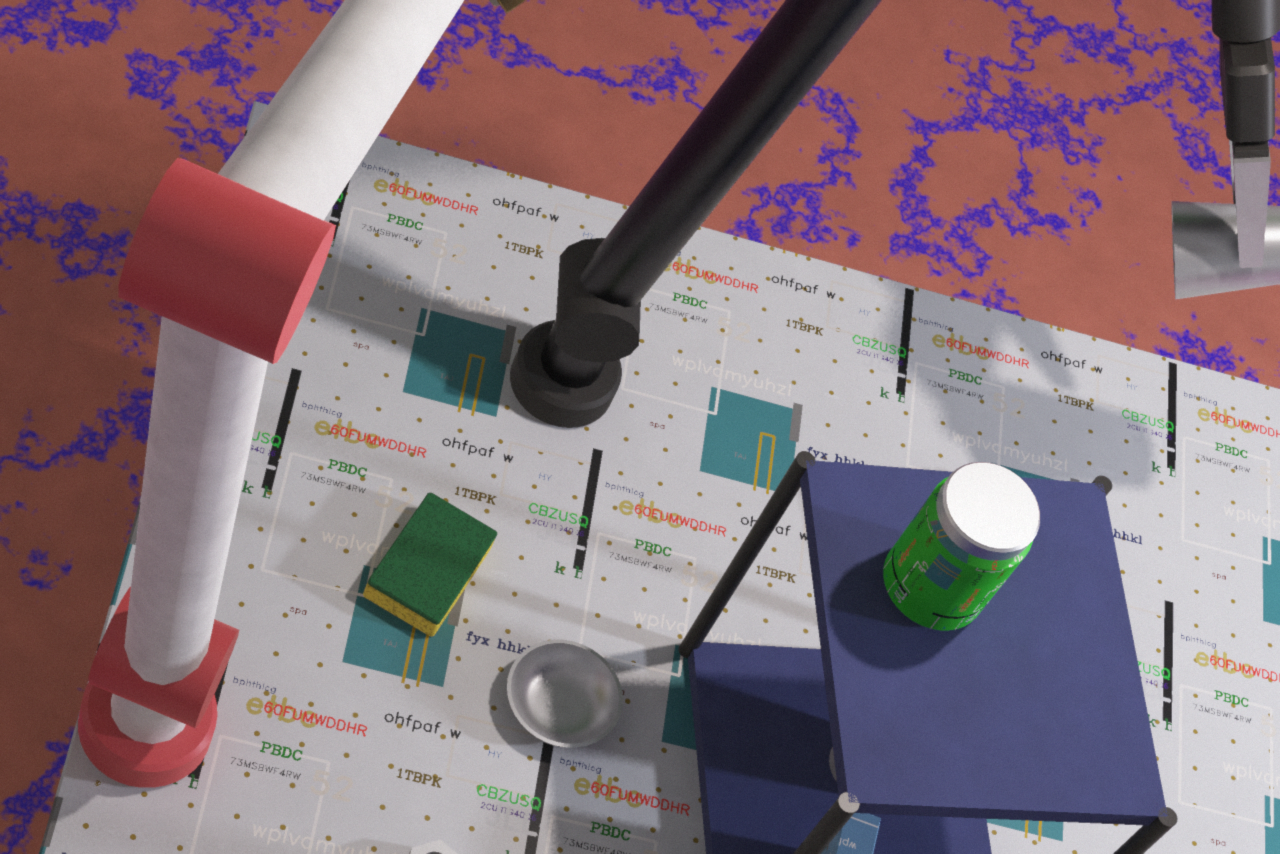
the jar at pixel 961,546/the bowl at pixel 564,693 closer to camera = jar
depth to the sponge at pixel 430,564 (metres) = 2.0
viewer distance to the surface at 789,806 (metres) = 2.0
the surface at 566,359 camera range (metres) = 2.1
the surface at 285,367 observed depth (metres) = 2.1
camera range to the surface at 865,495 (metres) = 1.8
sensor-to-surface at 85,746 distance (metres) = 1.8
